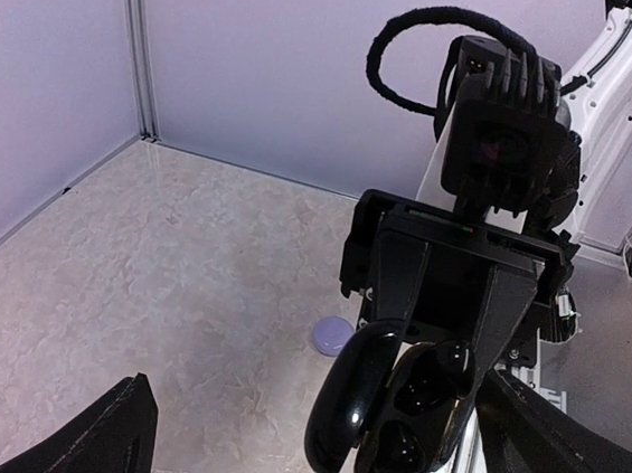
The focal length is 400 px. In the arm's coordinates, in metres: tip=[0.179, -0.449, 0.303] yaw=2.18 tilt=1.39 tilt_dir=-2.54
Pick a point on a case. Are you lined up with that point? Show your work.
Case: at (422, 412)
Where the gripper would land if lowered vertically: (314, 405)
Offset right in the picture ≈ 0.032 m
Offset up in the picture ≈ 0.000 m
Picture right, in the arm's axes = (cos(yaw), sin(yaw)) = (cos(2.18), sin(2.18)) = (-0.572, 0.820)
Picture up, in the arm's axes = (-sin(yaw), cos(yaw)) = (-0.820, -0.572)
Move = offset right * picture right + offset up * picture up = 0.032 * (-0.572, 0.820) + 0.000 * (-0.820, -0.572) = (-0.018, 0.026) m
Goal = tip + move = (0.179, -0.449) + (-0.018, 0.026) = (0.161, -0.423) m
Length of the move = sqrt((-0.018)^2 + 0.026^2) = 0.032 m
Lined up (within 0.02 m)? 0.032 >= 0.02, so no
